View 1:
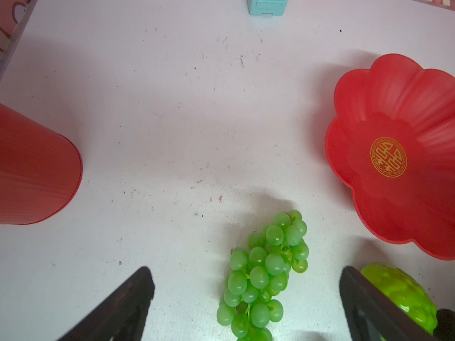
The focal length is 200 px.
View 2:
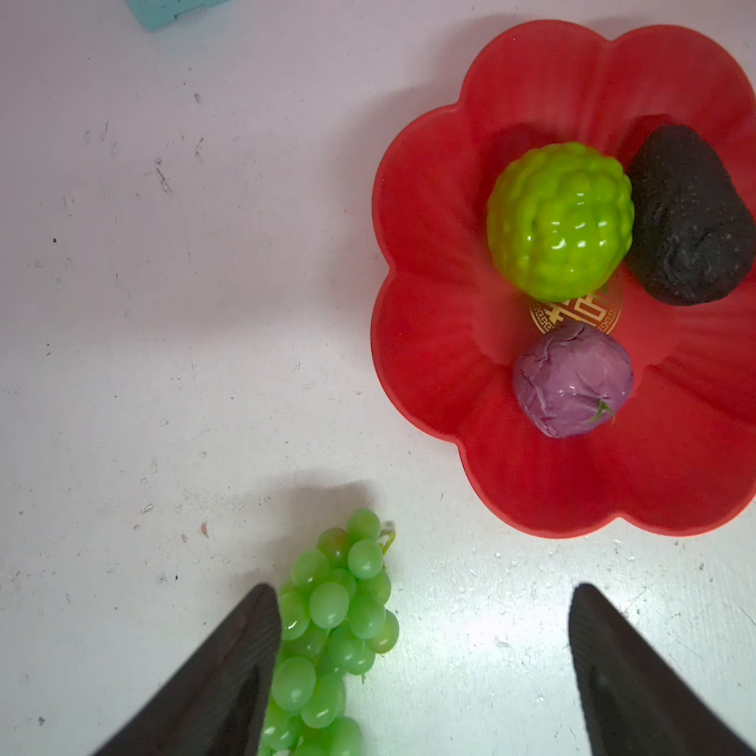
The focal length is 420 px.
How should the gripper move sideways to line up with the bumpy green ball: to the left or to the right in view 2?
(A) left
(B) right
B

